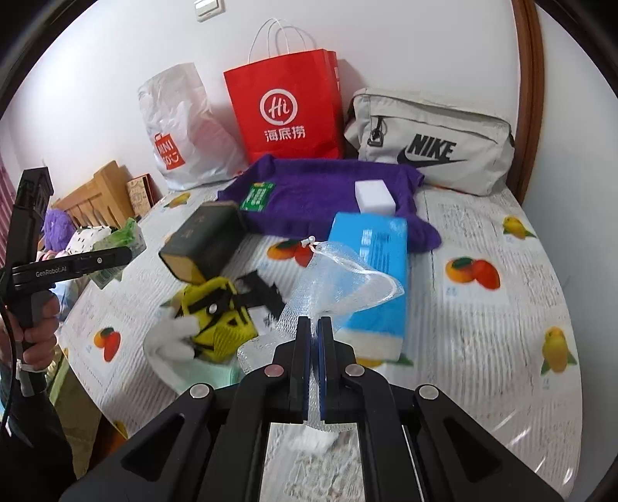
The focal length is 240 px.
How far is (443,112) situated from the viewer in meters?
0.34

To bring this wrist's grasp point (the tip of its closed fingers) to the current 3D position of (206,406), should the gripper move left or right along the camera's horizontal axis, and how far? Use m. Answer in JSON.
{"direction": "left", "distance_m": 0.034}

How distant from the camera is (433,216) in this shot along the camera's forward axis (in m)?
0.35

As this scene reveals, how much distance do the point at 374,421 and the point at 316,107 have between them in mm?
508

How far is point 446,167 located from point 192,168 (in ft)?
1.82

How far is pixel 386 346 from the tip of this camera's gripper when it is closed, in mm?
88

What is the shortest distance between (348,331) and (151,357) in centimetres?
19.3

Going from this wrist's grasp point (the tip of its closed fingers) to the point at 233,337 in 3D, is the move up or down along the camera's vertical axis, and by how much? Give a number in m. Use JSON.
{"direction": "down", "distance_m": 0.040}

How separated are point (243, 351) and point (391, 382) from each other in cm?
14.6

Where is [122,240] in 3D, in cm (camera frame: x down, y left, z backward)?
(-2.2, 19.6, -18.3)

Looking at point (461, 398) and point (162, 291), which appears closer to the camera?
point (461, 398)

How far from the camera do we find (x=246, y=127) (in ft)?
1.55

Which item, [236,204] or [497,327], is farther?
[236,204]

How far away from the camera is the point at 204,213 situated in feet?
1.07

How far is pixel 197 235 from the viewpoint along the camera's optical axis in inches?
11.36

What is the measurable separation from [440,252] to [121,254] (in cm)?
37.7

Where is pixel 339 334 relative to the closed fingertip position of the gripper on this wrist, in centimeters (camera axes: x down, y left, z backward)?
(2.4, -2.0, -6.1)

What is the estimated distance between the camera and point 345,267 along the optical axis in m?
0.14

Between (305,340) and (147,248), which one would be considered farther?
(147,248)

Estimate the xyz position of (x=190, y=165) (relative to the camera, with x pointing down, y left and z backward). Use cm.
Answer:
(-23.1, 29.5, -47.7)

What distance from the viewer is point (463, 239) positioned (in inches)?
11.89

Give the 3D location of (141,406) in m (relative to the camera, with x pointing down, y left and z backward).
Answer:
(0.170, 0.205, -0.186)

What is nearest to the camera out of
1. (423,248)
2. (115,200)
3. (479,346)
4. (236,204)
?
(479,346)

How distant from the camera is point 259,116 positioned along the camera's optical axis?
446mm

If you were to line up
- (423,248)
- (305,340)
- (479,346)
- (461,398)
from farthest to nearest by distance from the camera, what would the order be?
(423,248) > (479,346) > (461,398) > (305,340)

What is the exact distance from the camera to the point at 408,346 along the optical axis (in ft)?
0.70

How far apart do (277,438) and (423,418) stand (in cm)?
17.2
